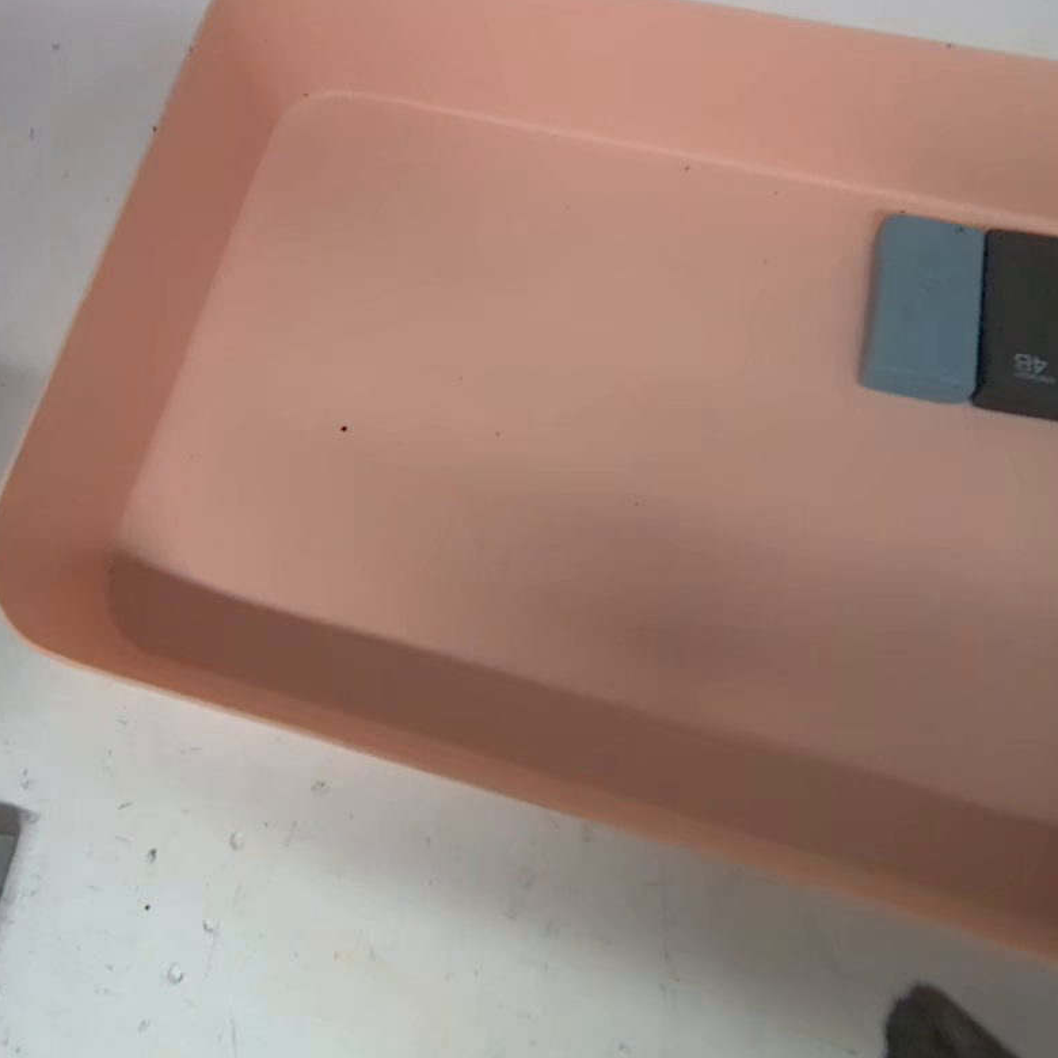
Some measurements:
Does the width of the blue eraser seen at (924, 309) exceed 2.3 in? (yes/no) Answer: No
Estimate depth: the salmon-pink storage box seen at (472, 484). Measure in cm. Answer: Roughly 23.3 cm
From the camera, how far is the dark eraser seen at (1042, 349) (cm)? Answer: Roughly 22.3 cm
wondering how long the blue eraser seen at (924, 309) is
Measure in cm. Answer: Roughly 4.6 cm
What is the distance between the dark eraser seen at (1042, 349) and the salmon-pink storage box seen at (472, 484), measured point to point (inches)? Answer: Roughly 5.6 in
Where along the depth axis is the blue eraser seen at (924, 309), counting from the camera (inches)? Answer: Roughly 9.0 in
